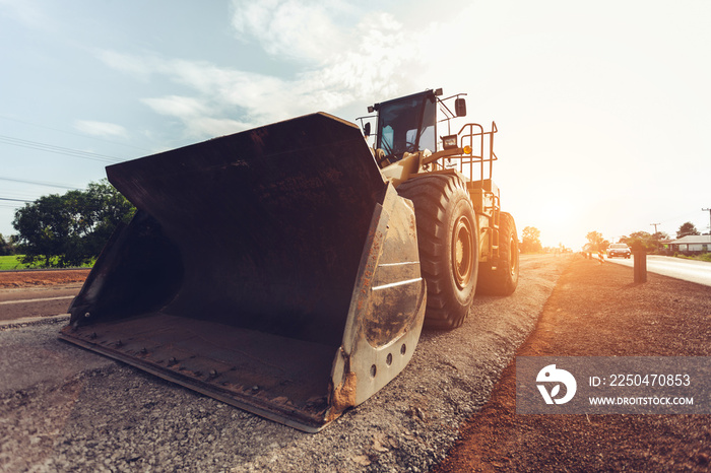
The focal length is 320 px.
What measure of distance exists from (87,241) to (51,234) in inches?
91.8

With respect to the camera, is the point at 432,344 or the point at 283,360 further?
the point at 432,344

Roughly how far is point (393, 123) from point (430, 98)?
23.6 inches

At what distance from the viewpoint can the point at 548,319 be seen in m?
4.27

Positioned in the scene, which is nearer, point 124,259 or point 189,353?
point 189,353

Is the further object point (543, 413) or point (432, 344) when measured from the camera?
point (432, 344)

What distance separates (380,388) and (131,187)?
9.44 ft

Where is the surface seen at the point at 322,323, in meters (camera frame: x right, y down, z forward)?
(-0.25, 0.66, 2.47)

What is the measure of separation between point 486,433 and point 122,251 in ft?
10.9

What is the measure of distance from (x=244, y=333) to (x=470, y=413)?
1758mm

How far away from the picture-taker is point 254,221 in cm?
274

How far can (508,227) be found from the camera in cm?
555

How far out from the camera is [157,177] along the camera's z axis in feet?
9.19

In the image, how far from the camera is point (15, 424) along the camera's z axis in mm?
1433

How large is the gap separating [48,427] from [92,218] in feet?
87.7

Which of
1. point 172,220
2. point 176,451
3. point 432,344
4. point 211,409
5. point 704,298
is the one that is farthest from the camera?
point 704,298

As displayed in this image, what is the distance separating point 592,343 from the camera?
3082 millimetres

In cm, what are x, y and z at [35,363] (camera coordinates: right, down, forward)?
(-210, 83, 212)

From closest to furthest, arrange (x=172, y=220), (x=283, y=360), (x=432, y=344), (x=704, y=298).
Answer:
(x=283, y=360) < (x=432, y=344) < (x=172, y=220) < (x=704, y=298)

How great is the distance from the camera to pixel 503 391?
2.10m

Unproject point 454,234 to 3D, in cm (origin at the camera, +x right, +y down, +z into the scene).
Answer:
(94, -1, 306)

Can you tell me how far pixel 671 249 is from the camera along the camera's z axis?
7750cm

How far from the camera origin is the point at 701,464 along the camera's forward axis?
1.32 meters
